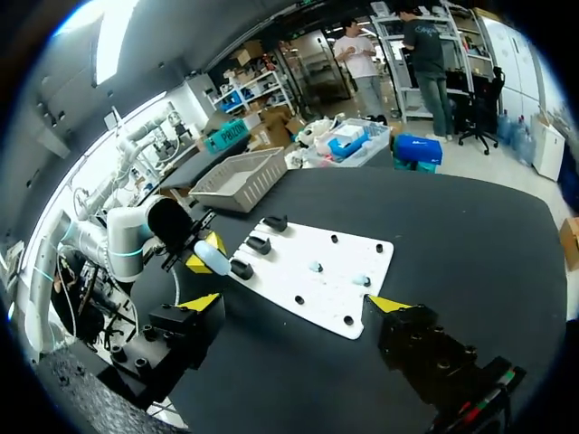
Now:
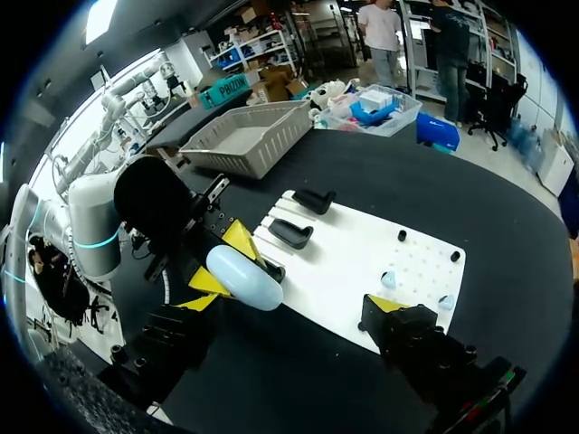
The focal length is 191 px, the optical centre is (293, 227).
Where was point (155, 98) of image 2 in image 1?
[165, 142]
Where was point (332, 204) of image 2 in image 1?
[288, 224]
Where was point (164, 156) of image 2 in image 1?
[176, 197]
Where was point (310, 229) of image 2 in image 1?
[269, 239]
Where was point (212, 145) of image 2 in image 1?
[215, 188]
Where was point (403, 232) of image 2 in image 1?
[334, 236]
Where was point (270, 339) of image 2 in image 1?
[242, 315]
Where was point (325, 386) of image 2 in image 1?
[274, 348]
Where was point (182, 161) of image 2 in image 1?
[193, 201]
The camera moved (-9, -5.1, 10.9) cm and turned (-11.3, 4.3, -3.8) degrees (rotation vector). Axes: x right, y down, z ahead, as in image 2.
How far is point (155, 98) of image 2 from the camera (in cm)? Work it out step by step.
In image 1: (165, 142)
Lens distortion: too large to triangulate
Depth by eye ≈ 114.9 cm
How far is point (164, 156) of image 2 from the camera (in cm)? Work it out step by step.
In image 1: (176, 197)
Lens distortion: too large to triangulate
Depth by eye ≈ 168.2 cm
